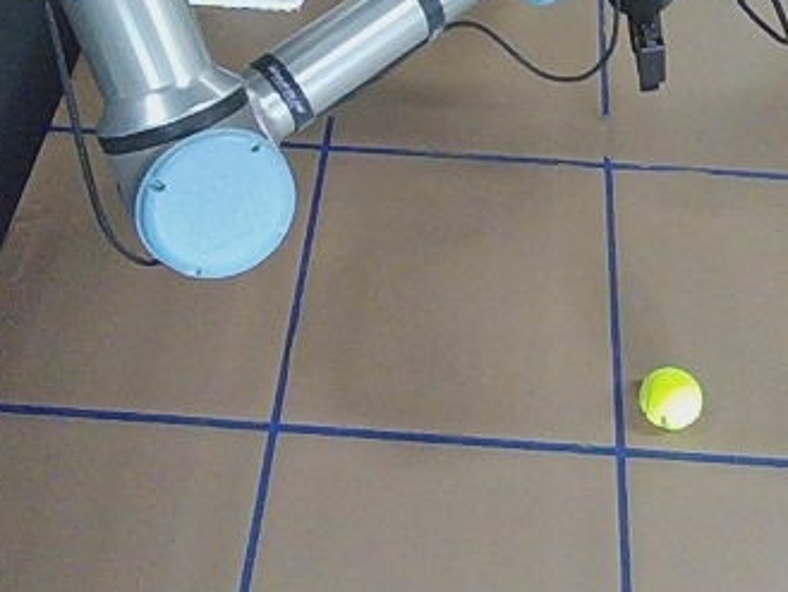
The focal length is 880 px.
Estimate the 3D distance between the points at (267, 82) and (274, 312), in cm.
39.2
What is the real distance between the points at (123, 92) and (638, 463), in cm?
69.5
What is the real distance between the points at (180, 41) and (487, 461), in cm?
60.1
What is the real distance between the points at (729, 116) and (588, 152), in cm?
22.1
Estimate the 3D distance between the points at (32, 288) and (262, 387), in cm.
33.2
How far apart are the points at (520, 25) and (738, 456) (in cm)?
71.7
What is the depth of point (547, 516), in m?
0.966
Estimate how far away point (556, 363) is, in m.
1.068
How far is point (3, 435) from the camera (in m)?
1.016
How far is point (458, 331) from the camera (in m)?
1.088
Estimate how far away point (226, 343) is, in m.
1.080
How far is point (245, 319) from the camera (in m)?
1.098
